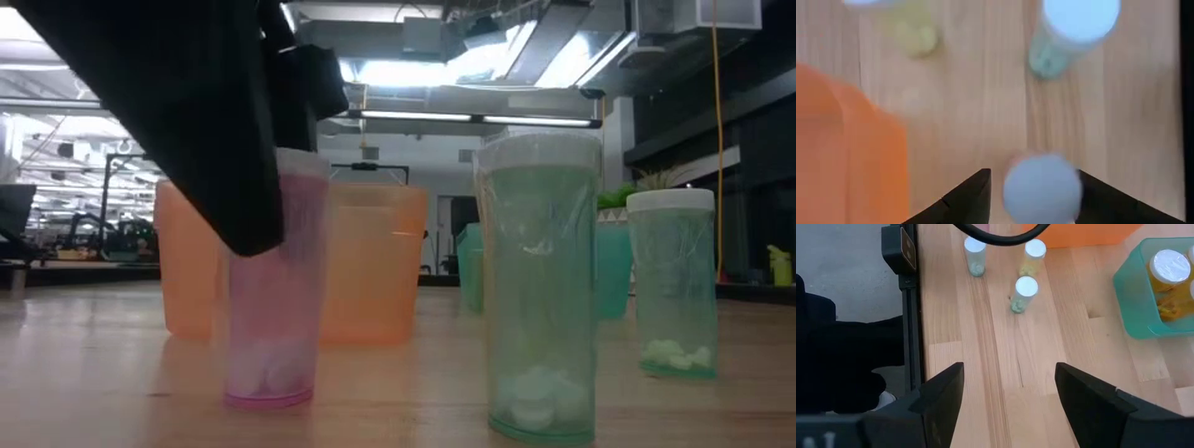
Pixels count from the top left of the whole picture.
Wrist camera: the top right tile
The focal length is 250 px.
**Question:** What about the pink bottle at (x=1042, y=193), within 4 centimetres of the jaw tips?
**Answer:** yes

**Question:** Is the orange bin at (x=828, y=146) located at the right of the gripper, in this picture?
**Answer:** no

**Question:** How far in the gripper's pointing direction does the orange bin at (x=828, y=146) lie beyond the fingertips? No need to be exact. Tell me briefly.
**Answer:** Roughly 4 centimetres ahead of the tips.

